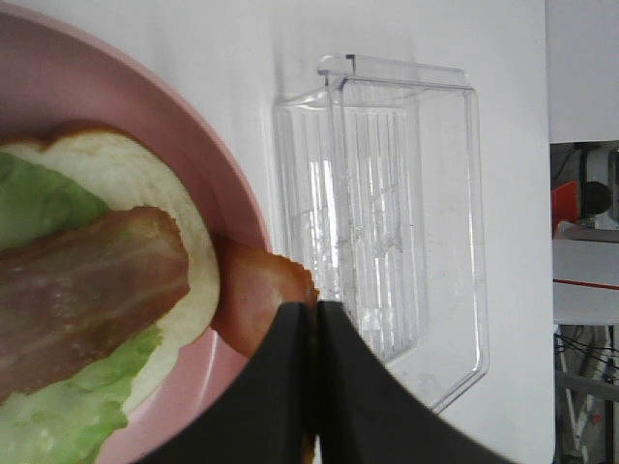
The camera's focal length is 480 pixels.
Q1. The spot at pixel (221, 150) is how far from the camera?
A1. 0.187 metres.

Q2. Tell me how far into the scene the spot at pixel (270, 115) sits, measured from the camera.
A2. 0.248 metres.

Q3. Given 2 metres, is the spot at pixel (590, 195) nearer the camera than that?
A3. No.

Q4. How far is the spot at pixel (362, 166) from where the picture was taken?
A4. 0.303 metres.

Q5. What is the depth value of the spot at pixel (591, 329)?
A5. 3.199 metres.

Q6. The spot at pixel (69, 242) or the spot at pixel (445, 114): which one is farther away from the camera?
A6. The spot at pixel (445, 114).

